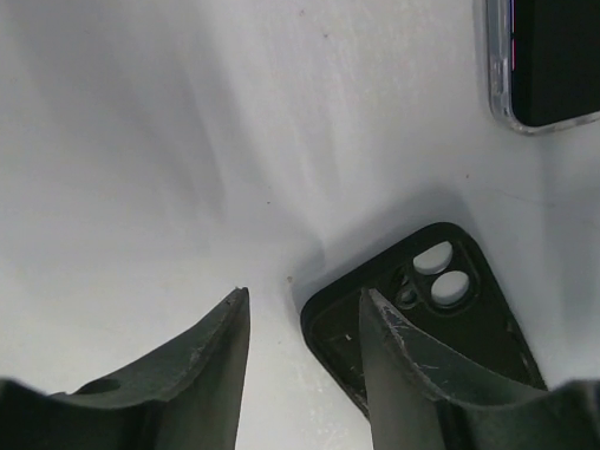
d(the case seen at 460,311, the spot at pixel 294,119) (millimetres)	106
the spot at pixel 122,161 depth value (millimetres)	151
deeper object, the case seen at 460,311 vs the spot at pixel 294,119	case seen at 460,311
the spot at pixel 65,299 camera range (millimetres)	169
